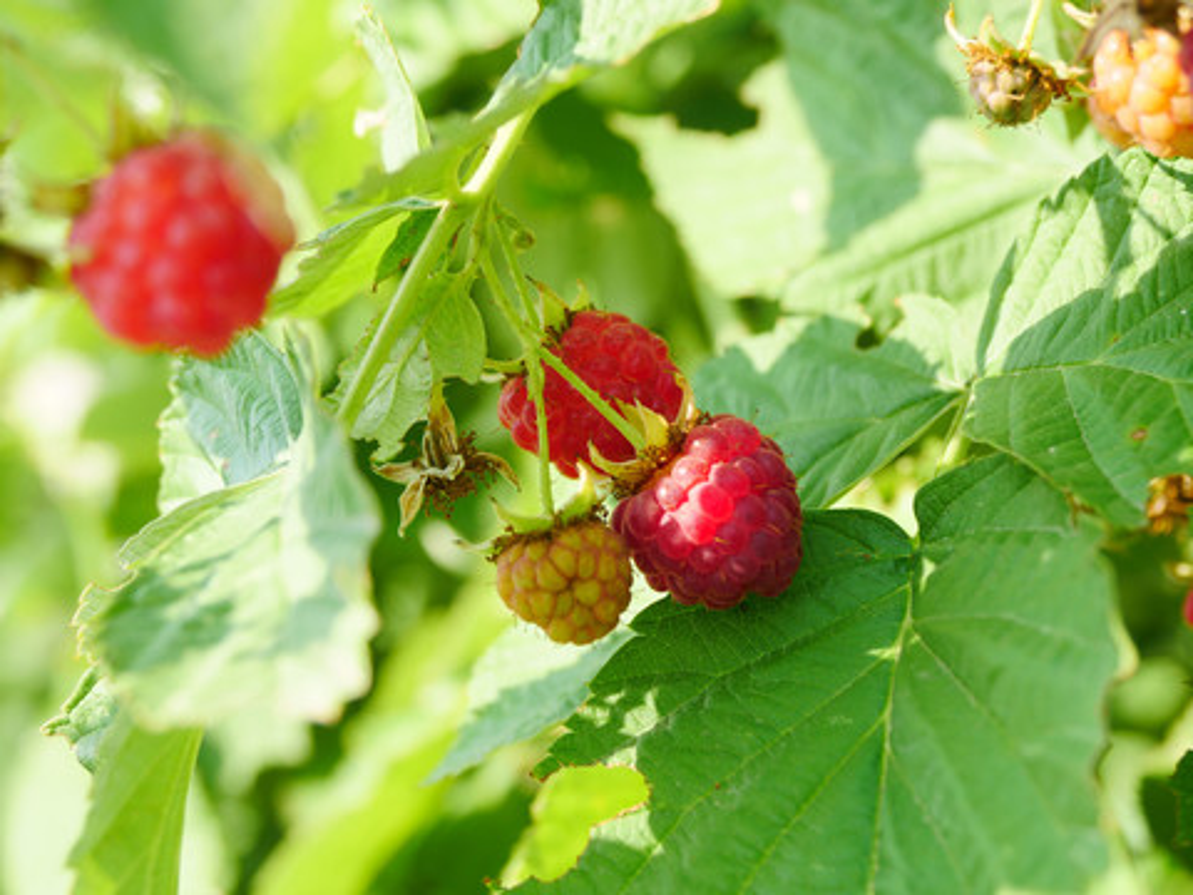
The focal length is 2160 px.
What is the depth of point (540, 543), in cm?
21.6
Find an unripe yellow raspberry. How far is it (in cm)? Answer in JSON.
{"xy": [567, 580], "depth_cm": 21.1}
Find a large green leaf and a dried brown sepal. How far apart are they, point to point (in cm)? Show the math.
Large green leaf: at (244, 570), depth ≈ 18.9 cm
Dried brown sepal: at (443, 466), depth ≈ 22.8 cm
Offset in the image plane ≈ 1.7 cm
Depth offset = 22.8 - 18.9 = 3.9 cm
Straight-line distance = sqrt(offset in the image plane^2 + depth offset^2) = sqrt(1.7^2 + 3.9^2) = 4.3 cm
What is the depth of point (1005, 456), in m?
0.221
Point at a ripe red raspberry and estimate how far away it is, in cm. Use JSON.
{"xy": [180, 244], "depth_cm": 17.4}
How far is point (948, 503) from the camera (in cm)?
22.1
